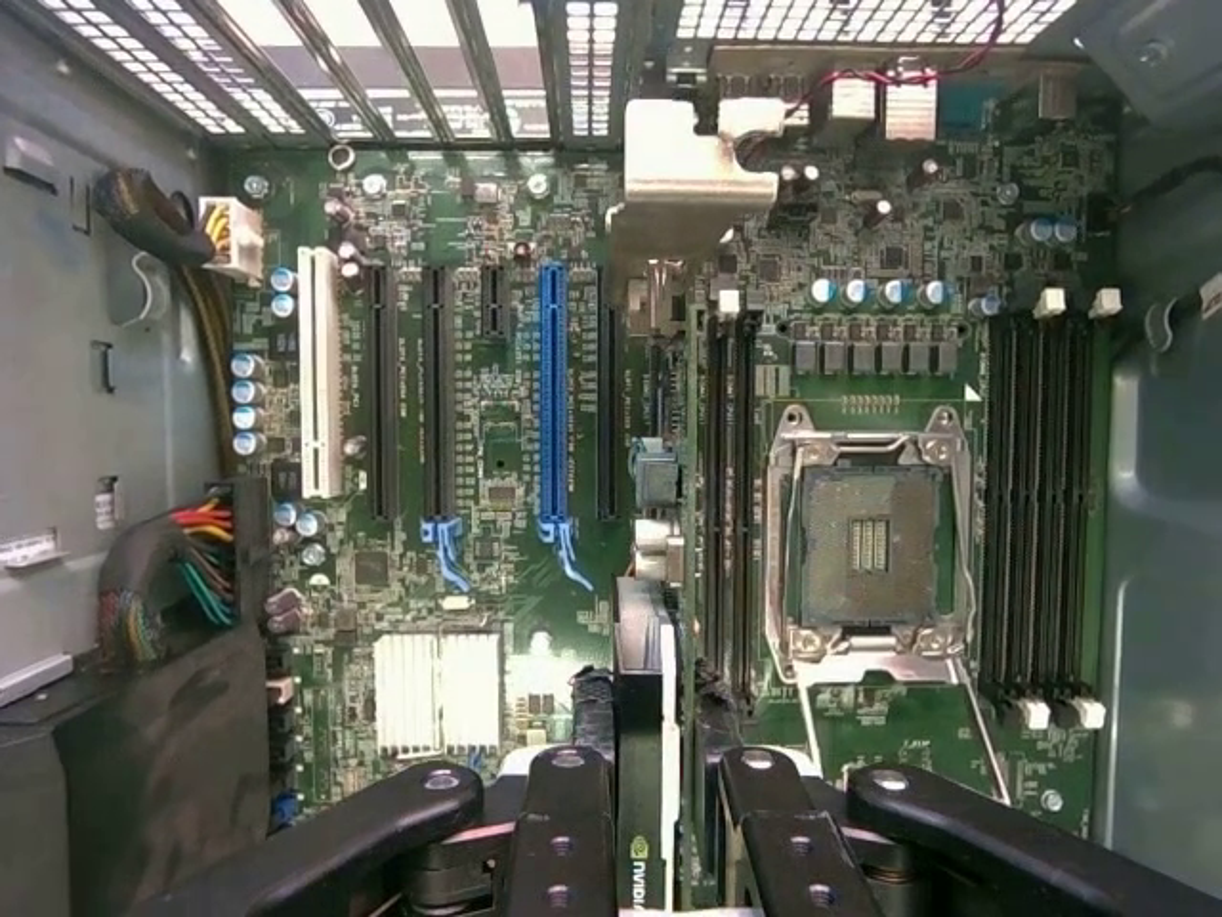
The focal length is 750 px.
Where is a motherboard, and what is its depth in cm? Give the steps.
Location: (478, 428)
Edge pixels: (244, 448), (1101, 469)
Span in pixels = sqrt((1101 - 244)^2 + (469 - 448)^2) = 857 px
Physical span: about 31.1 cm
Distance = focal length * physical span / span in pixels = 750 * 31.1 / 857 = 27.2 cm
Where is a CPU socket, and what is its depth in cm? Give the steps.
Location: (867, 511)
Edge pixels: (869, 432), (869, 669)
Span in pixels = 669 - 432 = 237 px
Physical span: about 8.6 cm
Distance = focal length * physical span / span in pixels = 750 * 8.6 / 237 = 27.2 cm
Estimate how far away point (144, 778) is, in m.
0.185
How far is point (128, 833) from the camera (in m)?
0.179
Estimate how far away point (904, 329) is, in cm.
27.3
